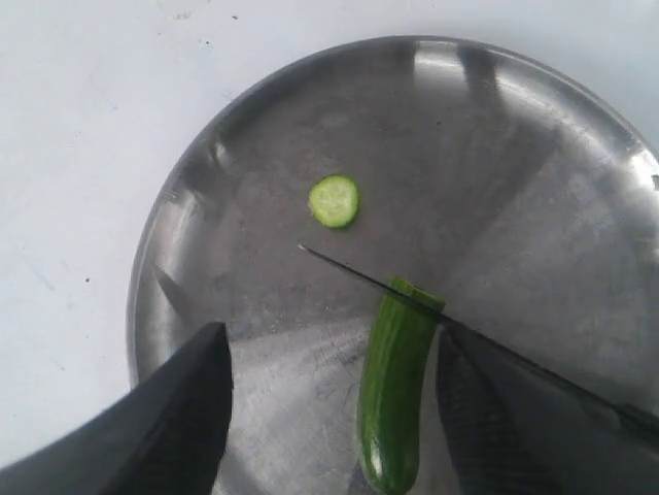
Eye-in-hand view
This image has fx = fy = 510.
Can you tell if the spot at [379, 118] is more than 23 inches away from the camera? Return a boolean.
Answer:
False
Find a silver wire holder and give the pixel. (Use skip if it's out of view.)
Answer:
skip
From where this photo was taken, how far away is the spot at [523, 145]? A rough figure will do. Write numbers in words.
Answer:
Ten inches
